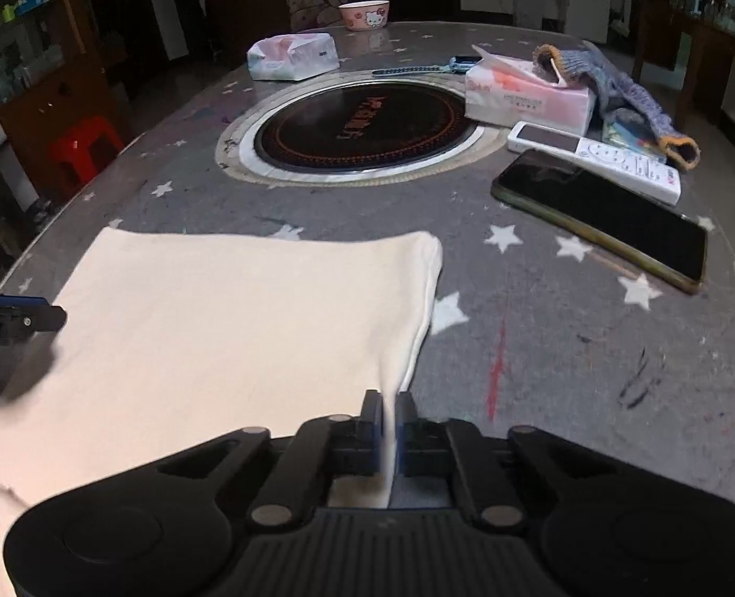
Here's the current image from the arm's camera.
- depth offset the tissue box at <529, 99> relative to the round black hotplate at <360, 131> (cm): -6.8
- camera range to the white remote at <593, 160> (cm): 26.2
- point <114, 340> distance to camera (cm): 21.1
